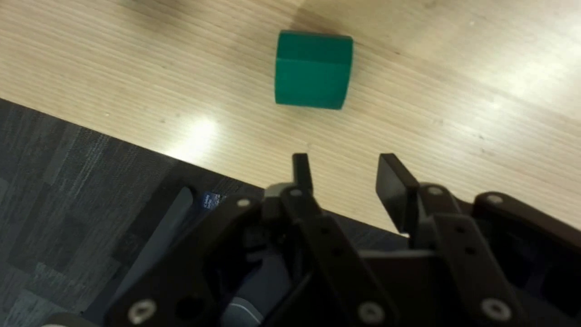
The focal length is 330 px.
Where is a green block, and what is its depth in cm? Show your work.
Position in the image: (313, 70)
Edge pixels: (275, 66), (350, 74)
Size in pixels = sqrt((350 - 275)^2 + (74 - 66)^2) = 75 px
True size ≈ 3.7 cm
Distance = focal length * true size / size in pixels = 330 * 3.7 / 75 = 16.3 cm
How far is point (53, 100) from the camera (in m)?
0.227
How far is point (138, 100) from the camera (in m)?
0.221
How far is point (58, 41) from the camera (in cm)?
20.7
